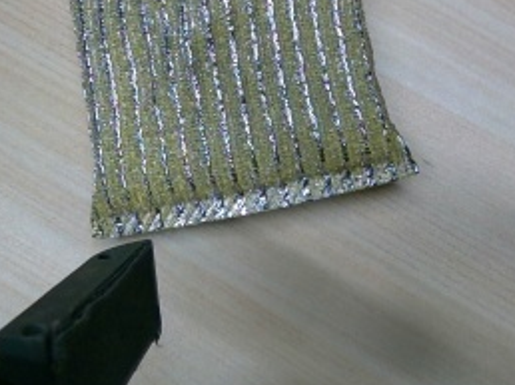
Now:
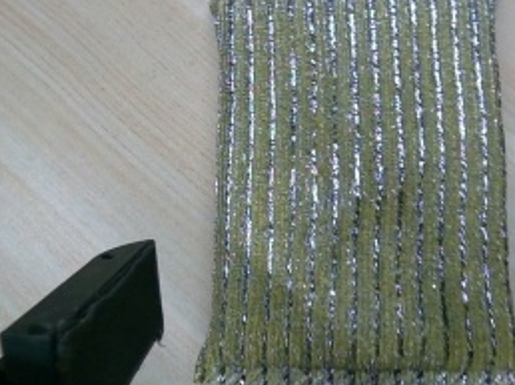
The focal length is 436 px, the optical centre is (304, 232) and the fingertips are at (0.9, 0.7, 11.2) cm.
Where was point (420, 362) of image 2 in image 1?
[299, 166]
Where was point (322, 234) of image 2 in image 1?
[179, 56]
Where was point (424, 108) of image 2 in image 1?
out of view
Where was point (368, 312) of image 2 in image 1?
[238, 126]
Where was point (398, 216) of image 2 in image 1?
[251, 29]
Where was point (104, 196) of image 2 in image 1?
out of view
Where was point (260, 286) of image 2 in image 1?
[131, 123]
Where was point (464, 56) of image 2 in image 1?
out of view
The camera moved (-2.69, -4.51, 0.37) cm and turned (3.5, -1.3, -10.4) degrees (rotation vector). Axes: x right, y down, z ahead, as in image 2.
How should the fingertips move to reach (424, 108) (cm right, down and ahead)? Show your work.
Match in image 1: out of view, so can't triangulate
Depth ≈ 14.4 cm
Right of the camera = (x - centre x) · depth / focal length = (424 - 304) · 14.4 / 436 = 4.0 cm
Down from the camera = (y - centre y) · depth / focal length = (108 - 232) · 14.4 / 436 = -4.1 cm
Offset = (right, down, depth) - fingertips = (4.0, -4.1, 14.4) - (0.9, 0.7, 11.2) = (3.1, -4.8, 3.2) cm
Between the fingers? no
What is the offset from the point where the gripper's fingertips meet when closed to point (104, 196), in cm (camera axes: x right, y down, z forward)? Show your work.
Match in image 1: out of view, so can't triangulate
Depth ≈ 14.6 cm
Right of the camera = (x - centre x) · depth / focal length = (104 - 304) · 14.6 / 436 = -6.7 cm
Down from the camera = (y - centre y) · depth / focal length = (196 - 232) · 14.6 / 436 = -1.2 cm
Offset = (right, down, depth) - fingertips = (-6.7, -1.2, 14.6) - (0.9, 0.7, 11.2) = (-7.6, -1.9, 3.4) cm
Between the fingers? no
